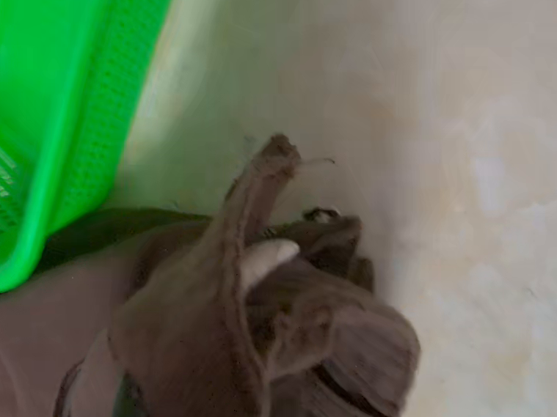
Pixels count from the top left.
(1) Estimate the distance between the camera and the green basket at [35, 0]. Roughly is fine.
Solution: 0.37 metres
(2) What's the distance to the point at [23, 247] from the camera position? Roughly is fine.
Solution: 0.27 metres
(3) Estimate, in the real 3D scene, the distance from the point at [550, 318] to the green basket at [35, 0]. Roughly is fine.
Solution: 0.39 metres
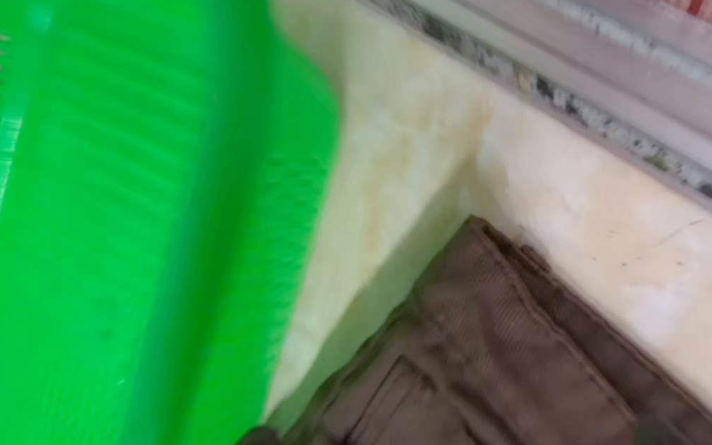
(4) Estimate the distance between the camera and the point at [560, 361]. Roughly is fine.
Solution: 0.15 metres
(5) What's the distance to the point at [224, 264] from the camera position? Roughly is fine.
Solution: 0.12 metres
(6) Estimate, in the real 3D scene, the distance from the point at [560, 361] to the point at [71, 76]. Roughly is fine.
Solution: 0.27 metres
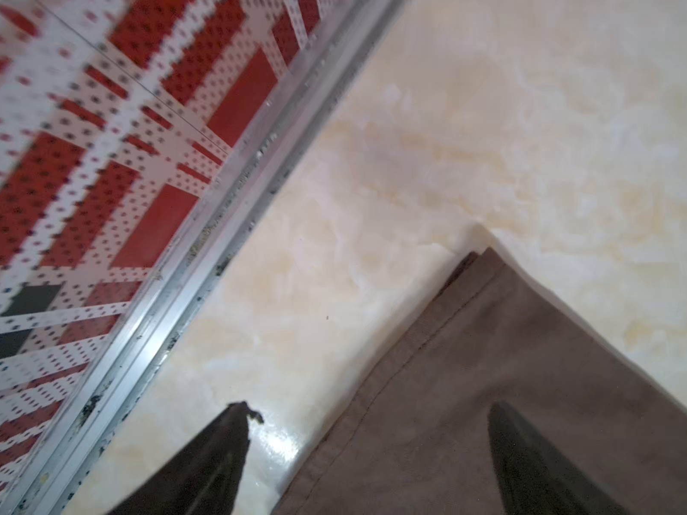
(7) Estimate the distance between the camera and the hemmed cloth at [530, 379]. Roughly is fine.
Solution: 0.18 metres
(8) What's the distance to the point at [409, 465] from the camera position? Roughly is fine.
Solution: 0.18 metres
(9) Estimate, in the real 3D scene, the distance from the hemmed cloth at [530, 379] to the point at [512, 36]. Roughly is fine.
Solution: 0.22 metres
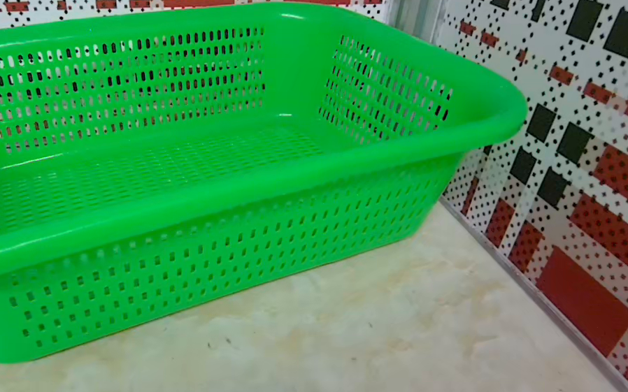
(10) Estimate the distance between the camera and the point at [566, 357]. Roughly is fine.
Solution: 0.29 metres
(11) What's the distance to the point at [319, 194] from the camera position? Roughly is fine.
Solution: 0.26 metres
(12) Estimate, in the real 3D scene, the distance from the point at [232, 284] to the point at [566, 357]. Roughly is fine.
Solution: 0.19 metres
